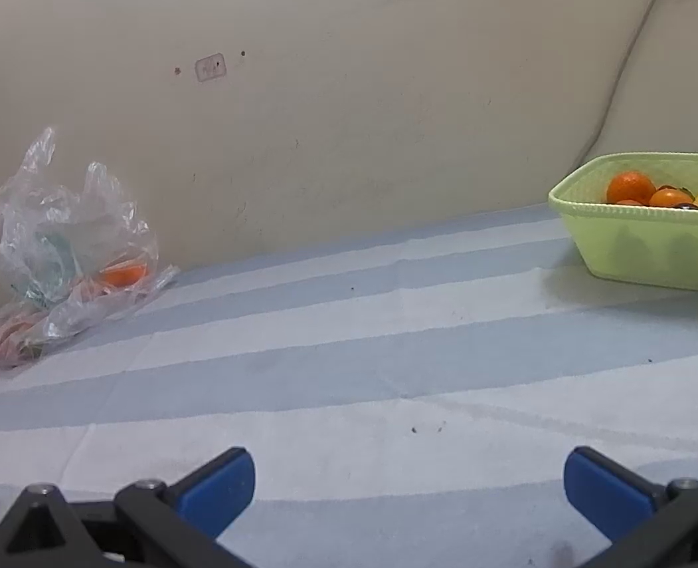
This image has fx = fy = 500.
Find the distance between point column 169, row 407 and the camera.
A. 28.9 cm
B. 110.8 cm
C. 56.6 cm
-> A
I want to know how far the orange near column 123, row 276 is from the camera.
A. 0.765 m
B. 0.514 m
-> B
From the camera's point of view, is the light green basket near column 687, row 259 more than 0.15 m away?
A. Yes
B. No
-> A
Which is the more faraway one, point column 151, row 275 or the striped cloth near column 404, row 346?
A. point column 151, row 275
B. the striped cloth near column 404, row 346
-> A
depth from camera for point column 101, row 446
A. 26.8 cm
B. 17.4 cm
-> A
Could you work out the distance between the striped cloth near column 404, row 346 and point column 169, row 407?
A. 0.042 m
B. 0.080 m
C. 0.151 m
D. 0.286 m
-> C
